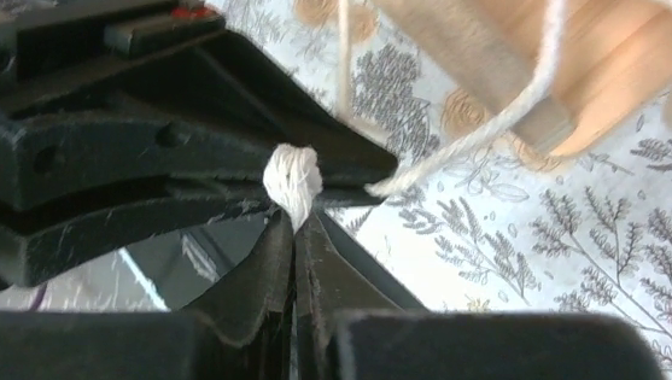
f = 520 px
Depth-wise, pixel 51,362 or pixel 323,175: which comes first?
Pixel 51,362.
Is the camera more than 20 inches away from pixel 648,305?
No.
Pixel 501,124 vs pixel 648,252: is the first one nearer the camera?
Yes.
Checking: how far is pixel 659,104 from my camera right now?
Its depth is about 10 inches.
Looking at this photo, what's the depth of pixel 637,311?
The camera is 11 inches from pixel 637,311.
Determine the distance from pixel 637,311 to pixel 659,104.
About 4 inches apart.
